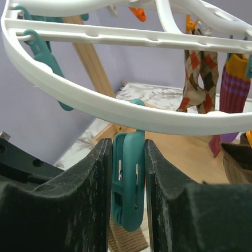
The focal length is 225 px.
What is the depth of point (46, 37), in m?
0.180
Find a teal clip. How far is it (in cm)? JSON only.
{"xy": [128, 194], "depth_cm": 12.9}
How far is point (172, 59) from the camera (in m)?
0.840
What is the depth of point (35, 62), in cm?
14.5
